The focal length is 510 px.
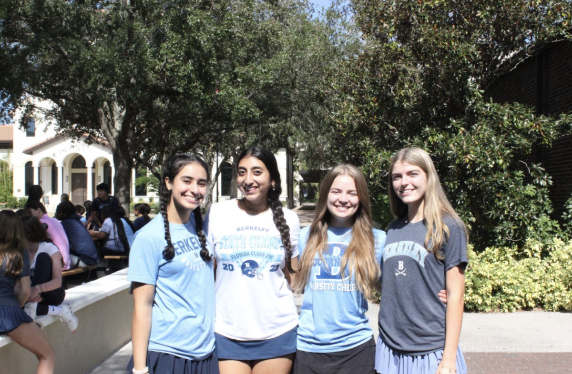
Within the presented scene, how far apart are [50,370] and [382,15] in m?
6.95

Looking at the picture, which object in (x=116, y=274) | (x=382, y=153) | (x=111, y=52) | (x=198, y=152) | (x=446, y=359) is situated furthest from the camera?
(x=198, y=152)

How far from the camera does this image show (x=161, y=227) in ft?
8.39

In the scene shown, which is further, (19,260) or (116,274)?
(116,274)

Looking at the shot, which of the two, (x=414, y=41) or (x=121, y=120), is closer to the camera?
(x=414, y=41)

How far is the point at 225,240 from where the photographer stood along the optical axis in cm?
269

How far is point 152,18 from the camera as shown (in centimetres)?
1266

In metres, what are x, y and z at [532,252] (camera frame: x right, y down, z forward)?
(3.64, 0.98, 7.55)

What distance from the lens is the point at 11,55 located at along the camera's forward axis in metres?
13.0

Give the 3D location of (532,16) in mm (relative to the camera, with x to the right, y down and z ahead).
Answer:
(3661, -2536, 7566)

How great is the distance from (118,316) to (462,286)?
4347 mm

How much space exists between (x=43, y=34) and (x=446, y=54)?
1029 centimetres

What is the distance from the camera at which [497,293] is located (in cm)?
709

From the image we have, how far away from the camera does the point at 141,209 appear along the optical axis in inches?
418

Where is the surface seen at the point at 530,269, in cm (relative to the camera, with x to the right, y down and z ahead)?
(353, 119, 735)

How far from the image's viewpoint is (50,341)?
14.1 feet

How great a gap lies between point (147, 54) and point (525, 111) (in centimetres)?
850

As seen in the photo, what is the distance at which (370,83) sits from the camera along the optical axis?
8.53m

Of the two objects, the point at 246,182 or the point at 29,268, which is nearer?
the point at 246,182

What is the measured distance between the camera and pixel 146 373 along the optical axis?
7.94 feet

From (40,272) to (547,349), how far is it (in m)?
5.24

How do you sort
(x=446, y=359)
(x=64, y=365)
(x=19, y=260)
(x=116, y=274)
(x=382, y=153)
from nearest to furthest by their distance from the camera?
(x=446, y=359), (x=19, y=260), (x=64, y=365), (x=116, y=274), (x=382, y=153)

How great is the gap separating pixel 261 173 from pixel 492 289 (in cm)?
548
